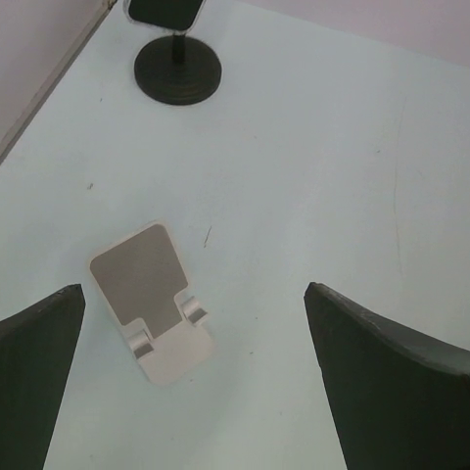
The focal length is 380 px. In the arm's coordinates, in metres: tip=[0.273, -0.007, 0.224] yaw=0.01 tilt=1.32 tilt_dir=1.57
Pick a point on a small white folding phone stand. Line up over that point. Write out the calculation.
Small white folding phone stand: pixel (139, 274)
Going straight down, the gripper lands at: (182, 359)
Error right in the picture ≈ -0.034 m
Error up in the picture ≈ 0.046 m
Picture right, in the arm's axes = (cos(yaw), sin(yaw)) = (cos(0.01), sin(0.01)) = (1.000, 0.010)
Picture up, in the arm's axes = (-sin(yaw), cos(yaw)) = (-0.010, 1.000)
Move = error right × picture right + error up × picture up = -0.034 × (1.000, 0.010) + 0.046 × (-0.010, 1.000) = (-0.034, 0.046) m
Goal = tip + move = (0.273, -0.007) + (-0.034, 0.046) = (0.239, 0.039) m
Length of the move = √((-0.034)² + 0.046²) = 0.057 m
Lined up to begin with (within 0.02 m)? 0.057 ≥ 0.02, so no
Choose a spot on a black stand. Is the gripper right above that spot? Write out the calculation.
Black stand: pixel (176, 69)
Going straight down, the gripper lands at: (182, 359)
Error right in the picture ≈ -0.012 m
Error up in the picture ≈ 0.351 m
Picture right, in the arm's axes = (cos(yaw), sin(yaw)) = (cos(0.01), sin(0.01)) = (1.000, 0.010)
Picture up, in the arm's axes = (-sin(yaw), cos(yaw)) = (-0.010, 1.000)
Move = error right × picture right + error up × picture up = -0.012 × (1.000, 0.010) + 0.351 × (-0.010, 1.000) = (-0.016, 0.351) m
Goal = tip + move = (0.273, -0.007) + (-0.016, 0.351) = (0.257, 0.344) m
Length of the move = √((-0.016)² + 0.351²) = 0.351 m
Lined up (within 0.02 m)? 0.351 ≥ 0.02, so no
